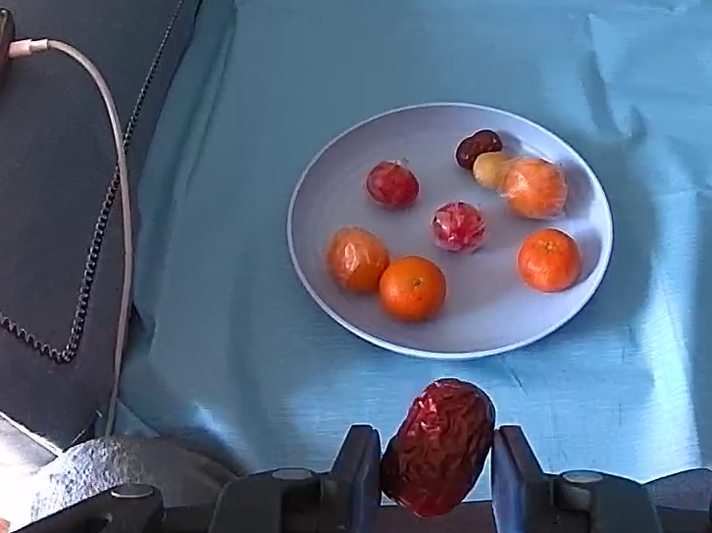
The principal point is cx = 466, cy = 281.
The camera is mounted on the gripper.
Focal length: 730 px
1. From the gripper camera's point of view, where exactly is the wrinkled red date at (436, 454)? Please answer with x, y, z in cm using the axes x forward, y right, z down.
[13.7, -0.1, 3.6]
